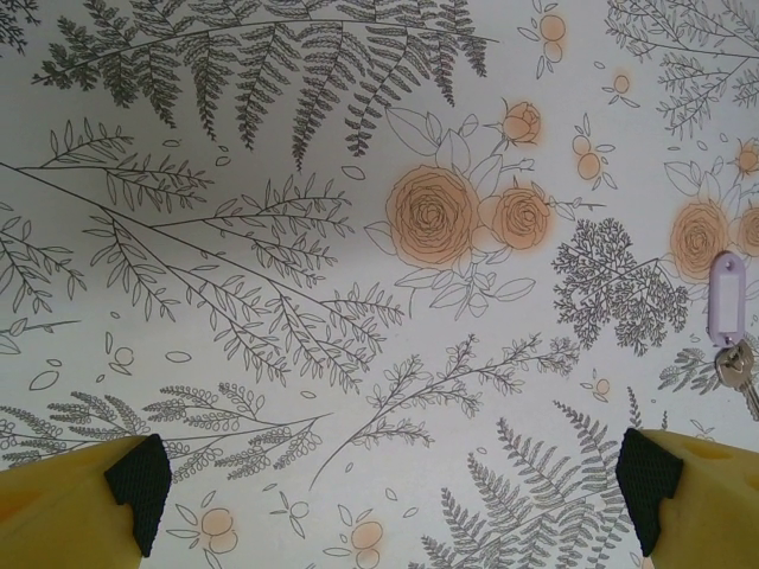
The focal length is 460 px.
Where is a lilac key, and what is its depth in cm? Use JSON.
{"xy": [726, 325], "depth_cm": 23.9}
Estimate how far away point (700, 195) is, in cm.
22.9
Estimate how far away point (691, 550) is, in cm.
7.3
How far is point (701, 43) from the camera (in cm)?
22.4
